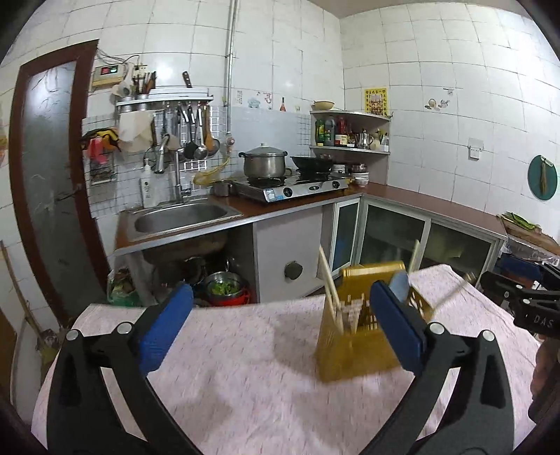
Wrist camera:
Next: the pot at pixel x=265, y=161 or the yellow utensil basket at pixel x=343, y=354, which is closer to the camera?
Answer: the yellow utensil basket
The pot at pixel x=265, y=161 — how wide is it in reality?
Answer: 0.229m
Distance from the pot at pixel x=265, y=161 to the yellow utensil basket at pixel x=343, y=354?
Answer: 1.066m
